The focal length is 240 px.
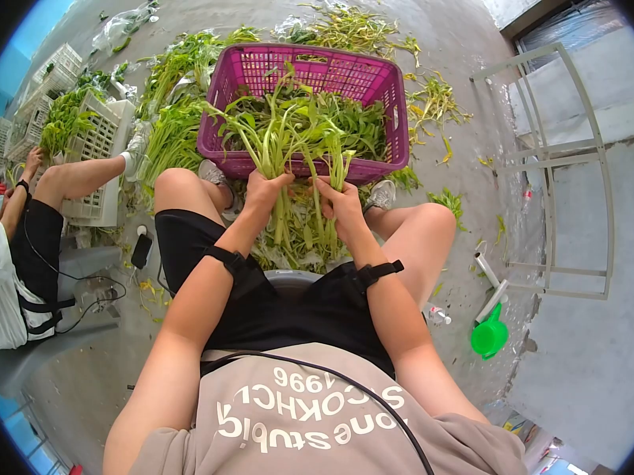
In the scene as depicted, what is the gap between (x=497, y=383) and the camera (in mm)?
1165

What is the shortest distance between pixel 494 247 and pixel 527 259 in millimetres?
452

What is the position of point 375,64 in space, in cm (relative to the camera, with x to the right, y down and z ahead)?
(19.9, -60.4, 67.5)

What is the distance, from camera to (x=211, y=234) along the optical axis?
40.6 cm

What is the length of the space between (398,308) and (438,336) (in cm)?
95.3

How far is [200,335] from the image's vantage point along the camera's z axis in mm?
338

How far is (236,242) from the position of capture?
0.40 metres

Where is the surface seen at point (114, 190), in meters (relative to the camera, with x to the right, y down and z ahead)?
(-0.934, -0.218, 0.813)

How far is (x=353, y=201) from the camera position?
44.3cm

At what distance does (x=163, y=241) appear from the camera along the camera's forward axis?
1.289 ft

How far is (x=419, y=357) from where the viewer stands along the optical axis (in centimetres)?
34.4

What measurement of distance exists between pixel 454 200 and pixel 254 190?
3.437ft

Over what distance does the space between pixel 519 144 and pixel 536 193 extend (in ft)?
1.26

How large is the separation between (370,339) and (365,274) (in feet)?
0.43

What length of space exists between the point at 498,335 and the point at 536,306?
2.178 ft

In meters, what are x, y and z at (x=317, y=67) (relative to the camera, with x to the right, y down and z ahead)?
(-0.003, -0.617, 0.727)

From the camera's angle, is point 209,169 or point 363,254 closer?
point 363,254

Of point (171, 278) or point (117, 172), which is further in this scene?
point (117, 172)

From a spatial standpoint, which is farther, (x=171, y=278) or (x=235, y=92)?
(x=235, y=92)

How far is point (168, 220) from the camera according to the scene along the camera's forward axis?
37.7 centimetres

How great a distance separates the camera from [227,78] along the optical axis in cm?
66.9
